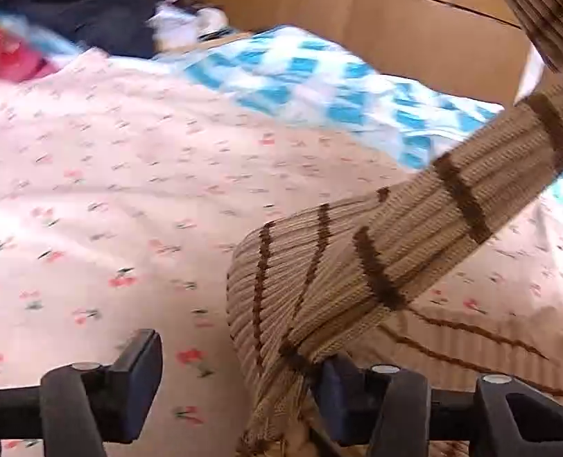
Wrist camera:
Operator: I'm wondering how far the point at [506, 332] is from the point at [108, 390]. (Unit: centimeters) Digits only.
Robot: 25.5
Operator: If I'm looking through this camera, how far away is the point at [506, 332] in centimeters? Digits only.
Robot: 28.6
Operator: Distance from the point at [192, 392] to the point at [68, 295] in centimeters? Digits only.
Robot: 8.4
